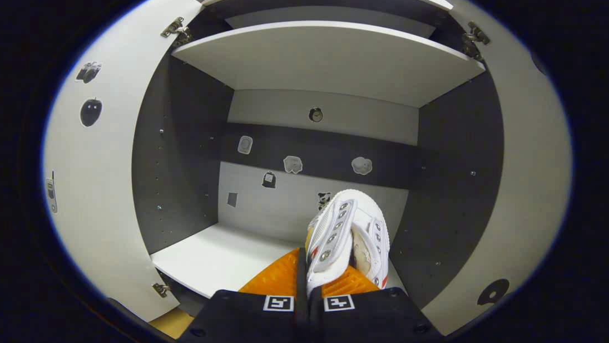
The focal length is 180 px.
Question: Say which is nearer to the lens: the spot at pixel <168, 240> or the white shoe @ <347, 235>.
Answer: the white shoe @ <347, 235>

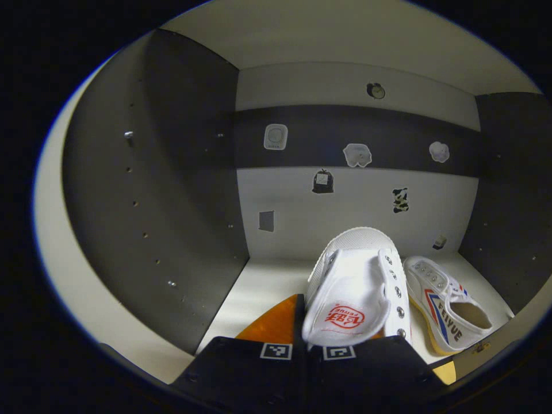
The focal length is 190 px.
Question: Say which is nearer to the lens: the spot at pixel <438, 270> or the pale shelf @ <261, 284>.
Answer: the spot at pixel <438, 270>

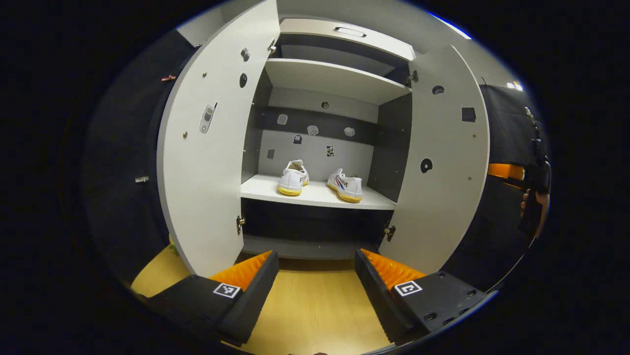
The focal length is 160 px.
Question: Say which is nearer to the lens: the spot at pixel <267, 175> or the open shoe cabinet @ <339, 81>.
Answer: the open shoe cabinet @ <339, 81>

